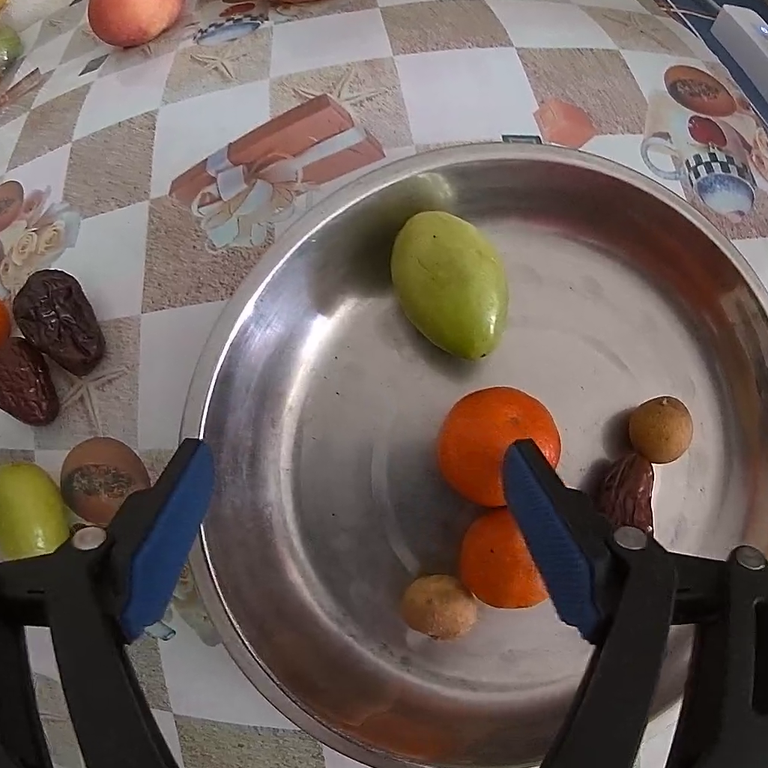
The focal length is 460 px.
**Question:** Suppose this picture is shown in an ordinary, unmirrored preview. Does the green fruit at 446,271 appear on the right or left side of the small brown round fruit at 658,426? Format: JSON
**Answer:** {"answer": "left"}

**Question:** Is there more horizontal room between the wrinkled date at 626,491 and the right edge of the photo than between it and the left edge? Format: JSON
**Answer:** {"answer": "no"}

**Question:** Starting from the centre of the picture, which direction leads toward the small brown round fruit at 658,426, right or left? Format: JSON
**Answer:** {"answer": "right"}

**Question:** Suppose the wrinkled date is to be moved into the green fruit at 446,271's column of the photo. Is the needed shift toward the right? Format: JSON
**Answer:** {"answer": "no"}

